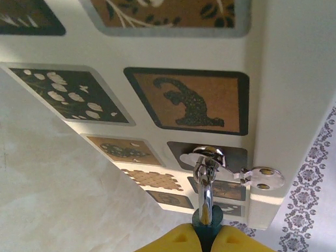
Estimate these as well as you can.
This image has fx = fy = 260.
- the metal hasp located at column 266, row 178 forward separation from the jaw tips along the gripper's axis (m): 0.015
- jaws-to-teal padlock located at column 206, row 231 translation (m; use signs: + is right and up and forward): (+0.000, +0.010, -0.005)
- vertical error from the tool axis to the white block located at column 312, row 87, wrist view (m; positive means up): +0.060
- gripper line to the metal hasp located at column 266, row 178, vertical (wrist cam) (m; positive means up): +0.018
